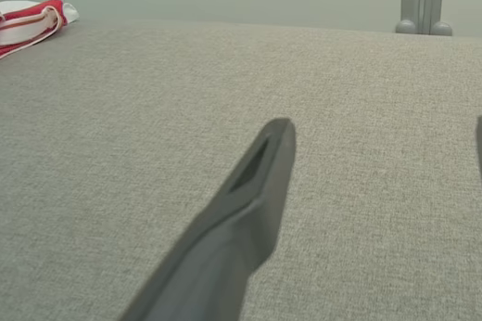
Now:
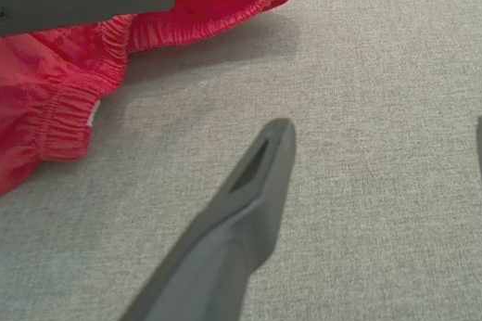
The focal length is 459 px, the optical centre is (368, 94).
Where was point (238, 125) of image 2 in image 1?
[415, 220]
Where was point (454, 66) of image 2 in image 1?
out of view
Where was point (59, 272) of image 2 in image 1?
out of view
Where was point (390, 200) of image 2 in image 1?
out of view
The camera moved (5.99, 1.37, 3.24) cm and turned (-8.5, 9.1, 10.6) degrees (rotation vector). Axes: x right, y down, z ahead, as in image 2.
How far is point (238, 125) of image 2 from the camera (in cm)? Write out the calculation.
Same point in image 1: (415, 220)
Lens distortion: small
With the camera's turn undone = (415, 220) rotated by (8.5, -9.1, -10.6) degrees = (357, 145)
Shift in x = 357 - 238 = 119 px
Pixels from centre = 357 - 368 = -11 px
Depth = (focal length * move right - pixels from centre * move ahead) / shift = (459 * 5.99 - (-11) * 3.24) / 119 = (2749.41 - (-35.64)) / 119 = 2785.05 / 119 = 23.4 cm
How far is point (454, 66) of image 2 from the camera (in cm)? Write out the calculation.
Same point in image 1: out of view, so can't triangulate
Depth ~ 26.0 cm
